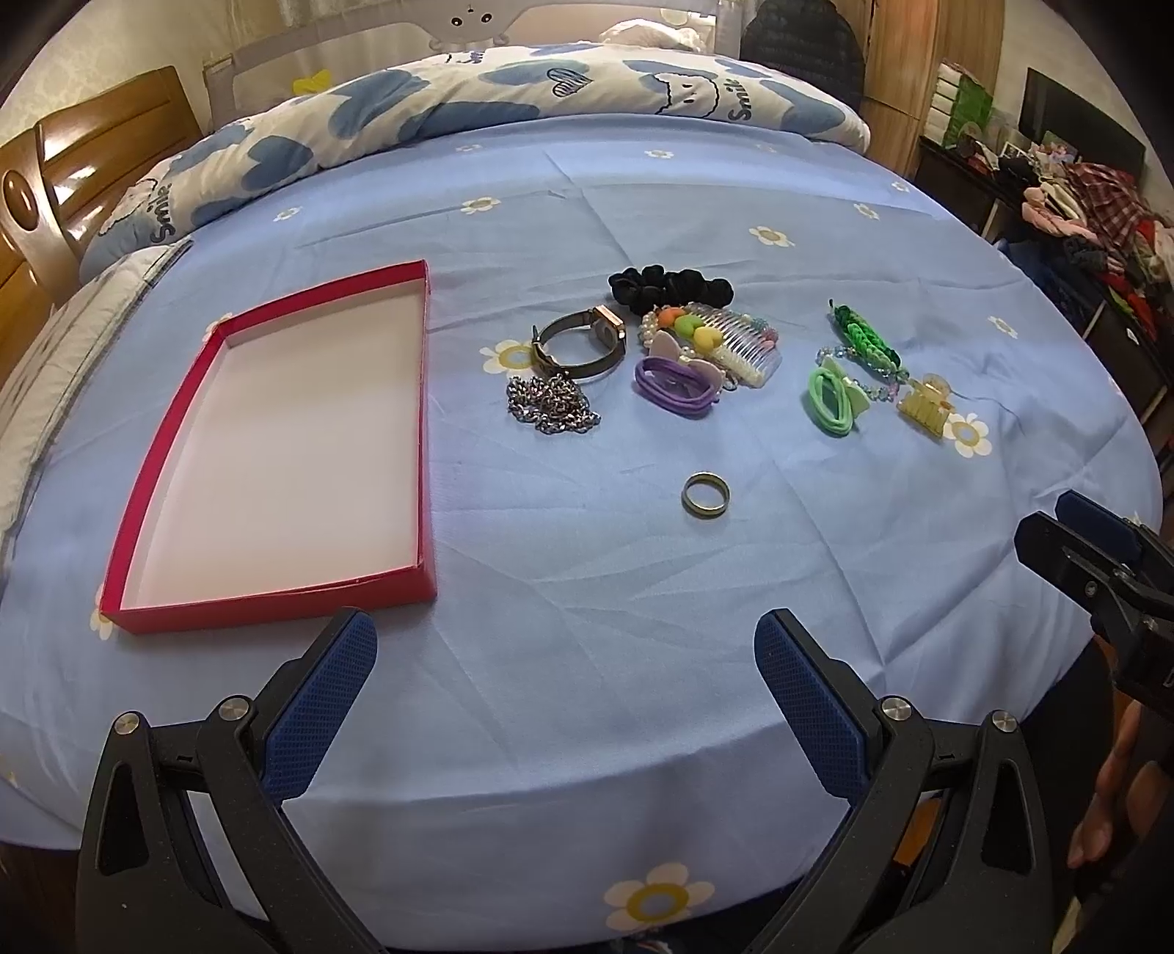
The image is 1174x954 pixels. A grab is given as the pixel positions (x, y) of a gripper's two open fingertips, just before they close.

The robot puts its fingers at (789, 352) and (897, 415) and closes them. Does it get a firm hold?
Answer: No

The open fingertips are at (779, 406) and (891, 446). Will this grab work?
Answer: No

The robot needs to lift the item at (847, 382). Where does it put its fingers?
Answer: [[790, 376], [875, 426]]

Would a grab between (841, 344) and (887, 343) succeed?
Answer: Yes

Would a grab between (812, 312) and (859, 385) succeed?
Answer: No

